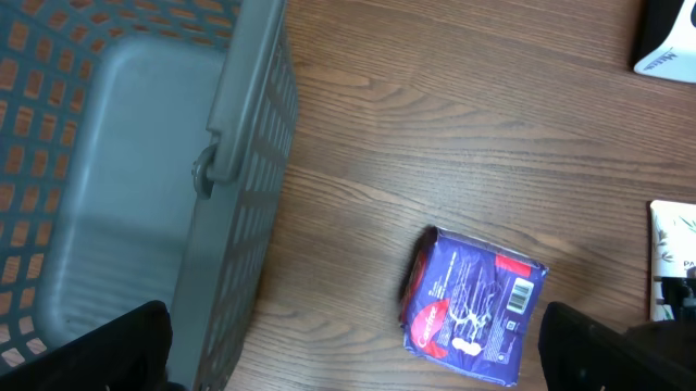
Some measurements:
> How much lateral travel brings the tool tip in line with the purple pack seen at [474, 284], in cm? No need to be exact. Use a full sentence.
With respect to the gripper tips, the lateral displacement of the purple pack seen at [474, 284] is 12 centimetres to the right.
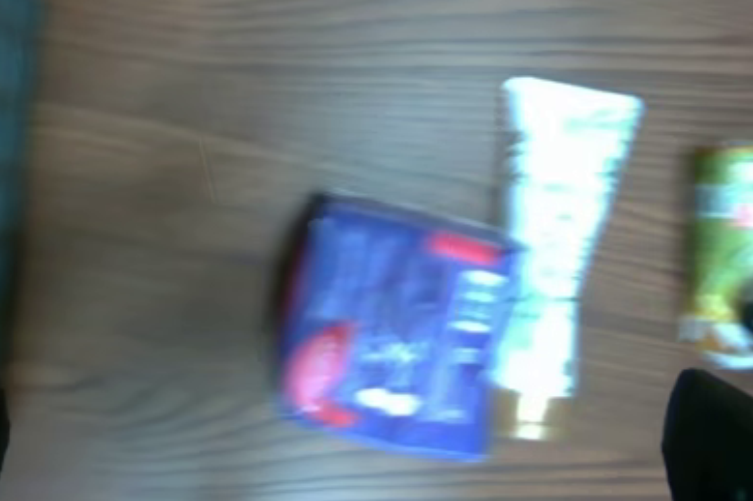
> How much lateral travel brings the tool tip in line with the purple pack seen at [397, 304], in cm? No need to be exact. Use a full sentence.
With respect to the gripper tips, the lateral displacement of the purple pack seen at [397, 304] is 4 centimetres to the right.
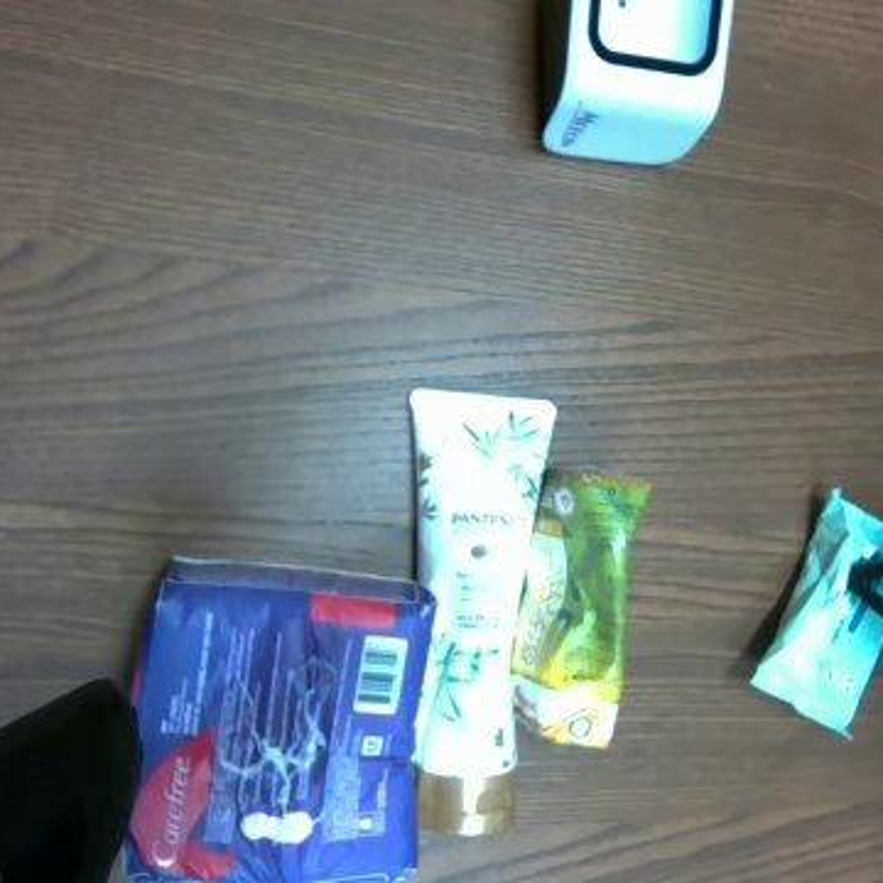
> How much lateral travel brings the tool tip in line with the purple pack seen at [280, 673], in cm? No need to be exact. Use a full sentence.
With respect to the gripper tips, the lateral displacement of the purple pack seen at [280, 673] is 11 centimetres to the left.
